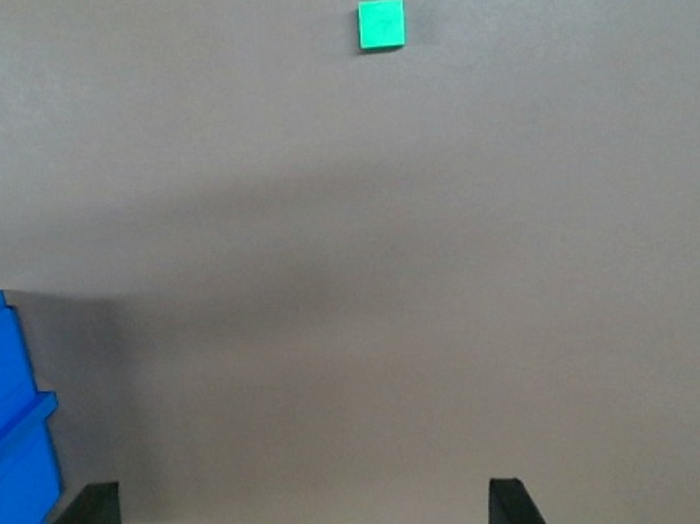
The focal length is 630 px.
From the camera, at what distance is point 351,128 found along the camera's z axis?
0.554m

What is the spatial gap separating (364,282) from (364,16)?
23.6 cm

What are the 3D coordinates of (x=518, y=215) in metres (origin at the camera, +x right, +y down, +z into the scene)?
(0.152, -0.042, 0.566)

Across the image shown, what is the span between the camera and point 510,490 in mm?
138

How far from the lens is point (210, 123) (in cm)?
56.2

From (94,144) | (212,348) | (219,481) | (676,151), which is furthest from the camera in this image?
(219,481)

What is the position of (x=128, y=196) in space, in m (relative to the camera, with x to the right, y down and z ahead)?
(-0.209, -0.062, 0.589)

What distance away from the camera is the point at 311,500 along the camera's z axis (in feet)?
2.218

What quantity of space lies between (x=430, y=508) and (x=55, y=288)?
45.1cm

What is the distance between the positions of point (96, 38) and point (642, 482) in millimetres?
679

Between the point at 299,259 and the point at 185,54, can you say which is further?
the point at 299,259

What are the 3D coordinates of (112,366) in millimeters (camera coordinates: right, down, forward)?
(-247, 108, 646)

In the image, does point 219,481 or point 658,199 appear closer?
point 658,199

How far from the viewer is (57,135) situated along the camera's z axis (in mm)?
576

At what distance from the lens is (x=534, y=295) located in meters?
0.587

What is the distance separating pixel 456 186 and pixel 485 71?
101 millimetres

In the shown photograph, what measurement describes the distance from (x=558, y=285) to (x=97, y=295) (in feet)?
1.470

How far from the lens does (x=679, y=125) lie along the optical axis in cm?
53.1

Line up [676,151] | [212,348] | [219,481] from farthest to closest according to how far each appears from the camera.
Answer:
1. [219,481]
2. [212,348]
3. [676,151]

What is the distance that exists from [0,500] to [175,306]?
237 mm

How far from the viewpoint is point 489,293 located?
590mm

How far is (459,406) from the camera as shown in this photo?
0.628m

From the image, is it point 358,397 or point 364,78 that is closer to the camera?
point 364,78
